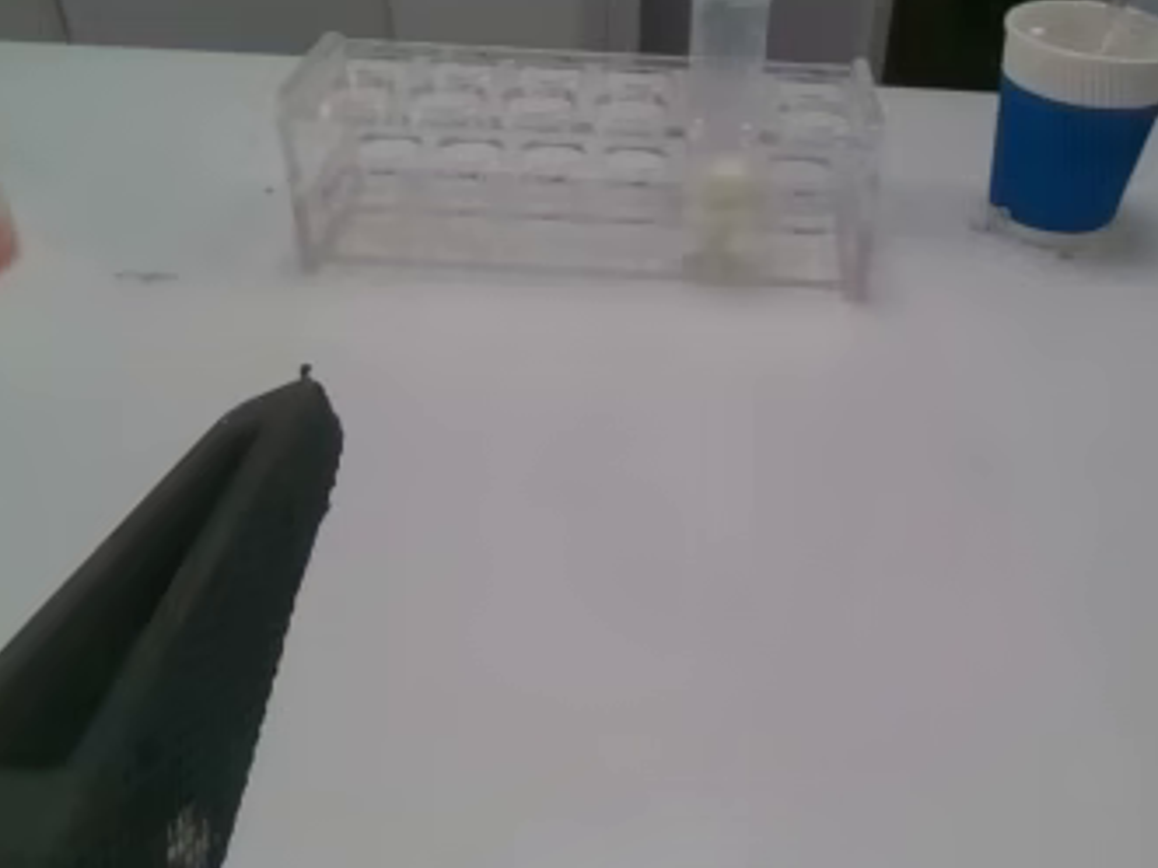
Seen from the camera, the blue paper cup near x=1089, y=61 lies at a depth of 46.0 centimetres.
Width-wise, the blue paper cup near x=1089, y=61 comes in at 6.4 centimetres.
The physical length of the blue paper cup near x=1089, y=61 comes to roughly 10.1 centimetres.
